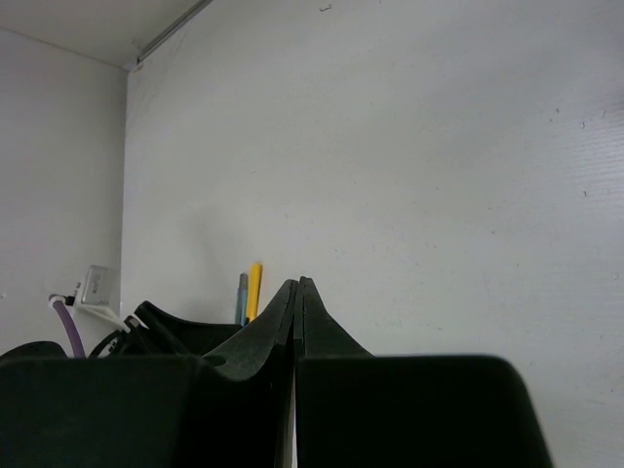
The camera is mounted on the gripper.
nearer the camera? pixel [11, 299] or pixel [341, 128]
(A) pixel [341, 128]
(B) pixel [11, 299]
(A) pixel [341, 128]
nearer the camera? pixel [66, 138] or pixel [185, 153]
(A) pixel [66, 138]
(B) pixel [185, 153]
(B) pixel [185, 153]
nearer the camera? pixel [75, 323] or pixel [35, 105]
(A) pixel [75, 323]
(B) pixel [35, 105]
(A) pixel [75, 323]
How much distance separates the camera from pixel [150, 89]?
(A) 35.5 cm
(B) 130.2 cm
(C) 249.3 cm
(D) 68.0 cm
(D) 68.0 cm
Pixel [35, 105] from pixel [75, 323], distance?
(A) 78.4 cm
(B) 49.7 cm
(B) 49.7 cm
